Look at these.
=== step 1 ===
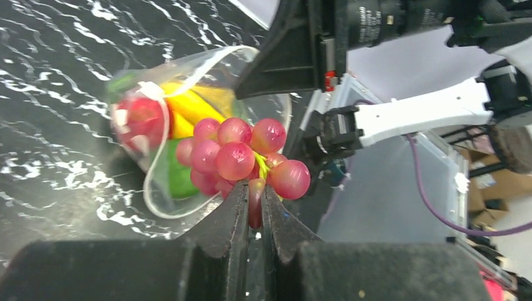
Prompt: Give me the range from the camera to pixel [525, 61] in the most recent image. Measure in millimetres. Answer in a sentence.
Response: I'd say 331 mm.

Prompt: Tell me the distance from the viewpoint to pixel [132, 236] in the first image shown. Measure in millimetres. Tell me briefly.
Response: 430 mm from the camera.

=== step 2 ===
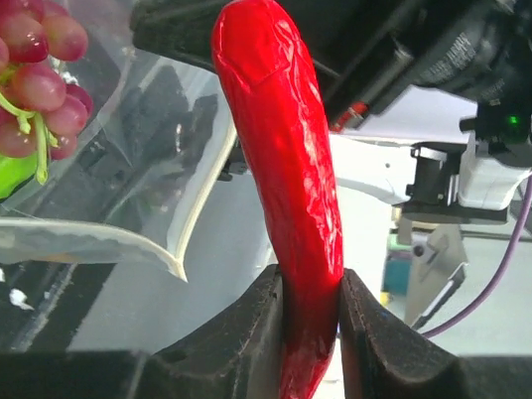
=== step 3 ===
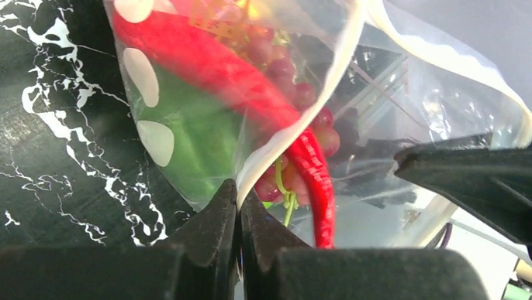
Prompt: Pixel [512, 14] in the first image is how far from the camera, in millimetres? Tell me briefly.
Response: Somewhere near 243 mm.

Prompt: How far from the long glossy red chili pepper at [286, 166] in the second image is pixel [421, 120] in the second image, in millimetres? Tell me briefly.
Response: Around 629 mm, point to point.

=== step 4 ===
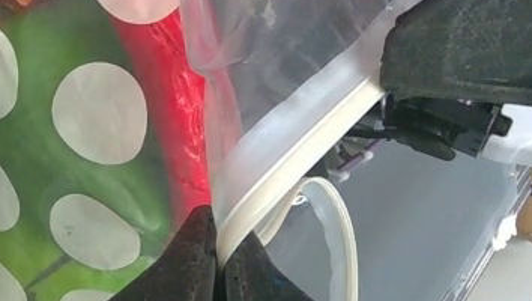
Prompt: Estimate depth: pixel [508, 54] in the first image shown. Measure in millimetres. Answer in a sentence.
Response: It's roughly 322 mm from the lens.

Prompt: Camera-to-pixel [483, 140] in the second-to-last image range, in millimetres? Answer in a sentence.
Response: The camera is 151 mm from pixel [483, 140] in the second-to-last image.

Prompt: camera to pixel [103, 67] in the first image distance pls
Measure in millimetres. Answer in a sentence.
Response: I'd estimate 490 mm.

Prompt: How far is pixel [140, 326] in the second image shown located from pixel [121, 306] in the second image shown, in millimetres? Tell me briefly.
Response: approx 55 mm

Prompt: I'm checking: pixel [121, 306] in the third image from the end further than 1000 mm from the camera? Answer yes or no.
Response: no

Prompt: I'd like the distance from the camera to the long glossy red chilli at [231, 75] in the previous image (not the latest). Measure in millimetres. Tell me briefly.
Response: Depth: 157 mm.

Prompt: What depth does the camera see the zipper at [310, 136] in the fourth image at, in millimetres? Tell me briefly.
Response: Maybe 127 mm.

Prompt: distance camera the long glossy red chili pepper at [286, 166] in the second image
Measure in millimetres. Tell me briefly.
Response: 116 mm.

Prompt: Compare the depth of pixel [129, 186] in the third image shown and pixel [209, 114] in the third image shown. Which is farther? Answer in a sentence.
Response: My answer is pixel [129, 186] in the third image shown.

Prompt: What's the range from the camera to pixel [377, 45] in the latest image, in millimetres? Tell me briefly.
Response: Roughly 139 mm.

